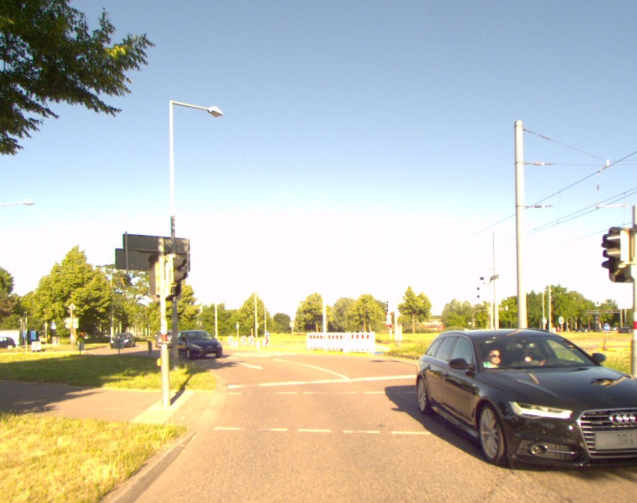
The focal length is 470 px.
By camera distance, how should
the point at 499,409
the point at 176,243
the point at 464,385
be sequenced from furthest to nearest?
the point at 176,243 > the point at 464,385 > the point at 499,409

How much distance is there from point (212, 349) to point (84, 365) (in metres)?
5.87

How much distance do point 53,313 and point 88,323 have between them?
16.9 meters

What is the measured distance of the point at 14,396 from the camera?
11978mm

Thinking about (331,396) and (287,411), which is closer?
(287,411)

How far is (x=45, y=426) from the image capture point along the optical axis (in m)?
7.76

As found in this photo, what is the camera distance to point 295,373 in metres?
15.9

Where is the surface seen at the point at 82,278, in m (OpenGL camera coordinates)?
(-28.07, -3.46, -56.17)

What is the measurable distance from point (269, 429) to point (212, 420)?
156 centimetres

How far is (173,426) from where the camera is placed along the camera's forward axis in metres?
7.82

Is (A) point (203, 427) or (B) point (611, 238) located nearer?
(A) point (203, 427)

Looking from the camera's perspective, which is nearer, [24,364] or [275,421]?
[275,421]

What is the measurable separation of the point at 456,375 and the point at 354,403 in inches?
149

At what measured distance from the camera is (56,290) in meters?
55.1

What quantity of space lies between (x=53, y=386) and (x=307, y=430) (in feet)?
34.3

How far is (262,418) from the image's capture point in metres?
8.35

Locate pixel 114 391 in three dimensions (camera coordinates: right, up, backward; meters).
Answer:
(-5.59, -3.85, -12.38)

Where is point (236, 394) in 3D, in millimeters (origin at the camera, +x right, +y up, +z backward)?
(-2090, -3674, -11555)

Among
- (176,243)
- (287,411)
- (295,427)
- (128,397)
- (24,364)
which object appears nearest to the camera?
(295,427)

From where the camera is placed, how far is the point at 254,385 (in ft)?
43.4

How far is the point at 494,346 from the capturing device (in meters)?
6.92

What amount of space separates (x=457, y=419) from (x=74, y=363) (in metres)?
20.8

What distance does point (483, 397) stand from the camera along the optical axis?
5290 millimetres
